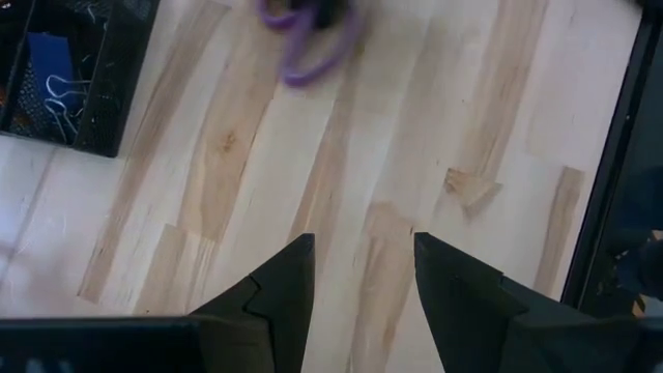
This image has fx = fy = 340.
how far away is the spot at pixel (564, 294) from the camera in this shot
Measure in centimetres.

22.4

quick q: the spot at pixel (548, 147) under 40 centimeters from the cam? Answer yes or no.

Yes.

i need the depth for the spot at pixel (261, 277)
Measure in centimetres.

7.4

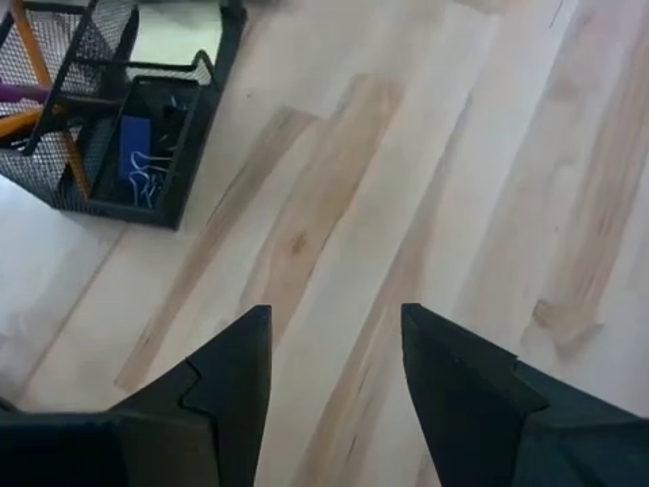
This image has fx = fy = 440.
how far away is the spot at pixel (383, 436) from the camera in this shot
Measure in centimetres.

26.0

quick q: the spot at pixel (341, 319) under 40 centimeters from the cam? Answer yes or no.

Yes.

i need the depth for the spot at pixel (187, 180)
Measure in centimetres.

31.2

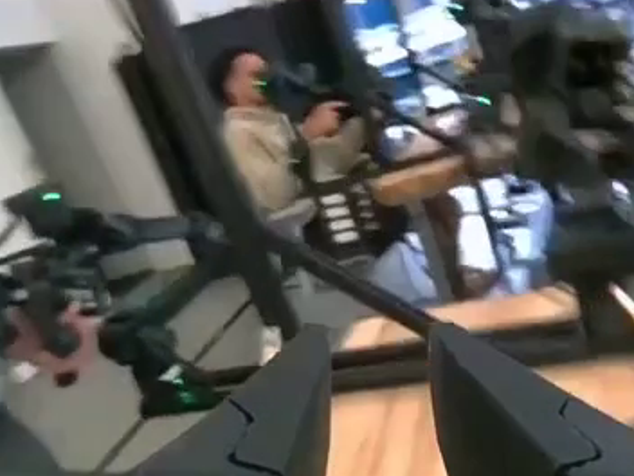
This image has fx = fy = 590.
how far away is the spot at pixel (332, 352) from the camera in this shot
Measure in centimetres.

80.5

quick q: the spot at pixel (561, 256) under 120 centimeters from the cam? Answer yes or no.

Yes.

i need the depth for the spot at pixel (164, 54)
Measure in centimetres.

61.0

